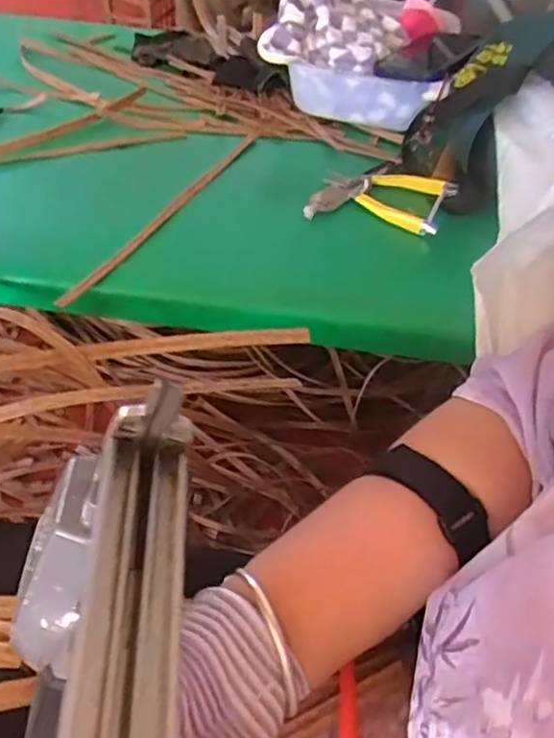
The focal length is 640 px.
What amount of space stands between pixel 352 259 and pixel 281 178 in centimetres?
12.6

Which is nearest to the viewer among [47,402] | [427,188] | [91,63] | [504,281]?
[47,402]

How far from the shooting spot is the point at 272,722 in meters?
0.274

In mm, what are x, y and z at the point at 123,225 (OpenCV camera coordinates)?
(-172, -161, 720)

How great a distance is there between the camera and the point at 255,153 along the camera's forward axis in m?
0.688

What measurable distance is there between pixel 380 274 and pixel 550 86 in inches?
9.09

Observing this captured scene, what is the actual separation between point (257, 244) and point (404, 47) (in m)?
0.291

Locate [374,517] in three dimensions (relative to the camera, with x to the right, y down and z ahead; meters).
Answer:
(0.048, 0.072, 0.310)

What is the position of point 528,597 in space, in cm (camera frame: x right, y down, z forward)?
(8.6, 7.8, 21.8)

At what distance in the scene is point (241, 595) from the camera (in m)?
0.294

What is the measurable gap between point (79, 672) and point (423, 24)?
0.726 m

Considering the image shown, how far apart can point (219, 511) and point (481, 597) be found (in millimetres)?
743

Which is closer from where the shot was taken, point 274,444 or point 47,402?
point 47,402

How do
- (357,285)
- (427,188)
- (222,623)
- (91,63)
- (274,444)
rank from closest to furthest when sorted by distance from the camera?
(222,623), (357,285), (427,188), (91,63), (274,444)

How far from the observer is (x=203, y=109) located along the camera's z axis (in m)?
0.765

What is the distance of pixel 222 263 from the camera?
58.6 cm

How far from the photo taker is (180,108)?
76.6cm

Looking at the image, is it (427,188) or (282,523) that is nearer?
(427,188)

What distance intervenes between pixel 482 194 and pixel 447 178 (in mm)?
45

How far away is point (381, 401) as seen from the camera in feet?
3.345

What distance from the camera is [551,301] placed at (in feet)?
1.770

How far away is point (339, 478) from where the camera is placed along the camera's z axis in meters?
0.976

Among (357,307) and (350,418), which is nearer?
(357,307)
